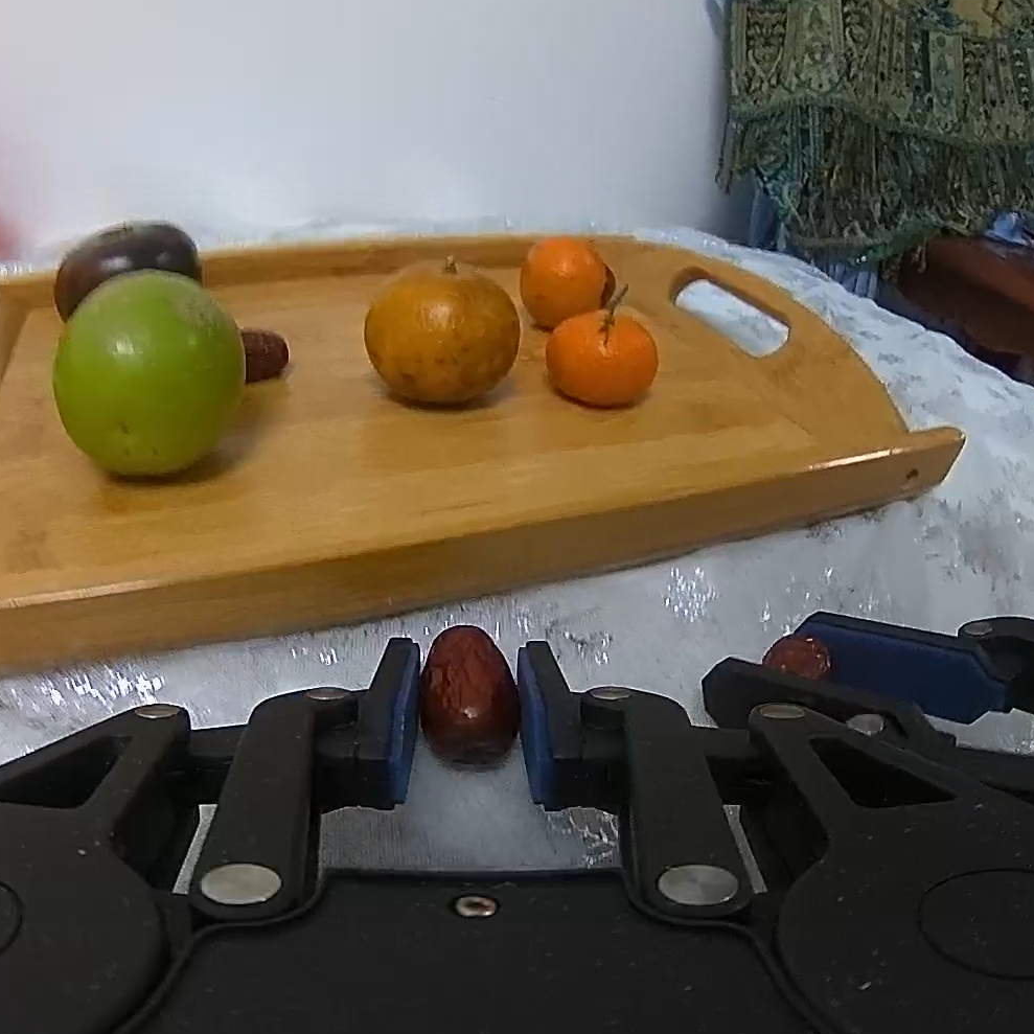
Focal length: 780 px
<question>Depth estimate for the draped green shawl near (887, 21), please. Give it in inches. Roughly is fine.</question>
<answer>About 25 inches from the camera.</answer>
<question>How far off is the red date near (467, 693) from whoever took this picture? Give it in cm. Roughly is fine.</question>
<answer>13 centimetres.</answer>
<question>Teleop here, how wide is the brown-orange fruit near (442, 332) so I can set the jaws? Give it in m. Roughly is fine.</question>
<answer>0.05 metres or so.</answer>
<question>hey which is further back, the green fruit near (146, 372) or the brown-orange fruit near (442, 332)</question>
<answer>That would be the brown-orange fruit.</answer>
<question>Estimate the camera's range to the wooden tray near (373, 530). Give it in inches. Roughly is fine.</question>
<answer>It's roughly 7 inches from the lens.</answer>
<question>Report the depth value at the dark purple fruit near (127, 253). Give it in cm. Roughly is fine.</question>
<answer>Looks like 29 centimetres.</answer>
